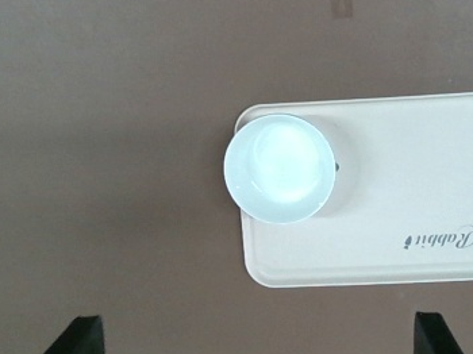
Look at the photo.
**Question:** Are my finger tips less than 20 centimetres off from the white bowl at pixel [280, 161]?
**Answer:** No.

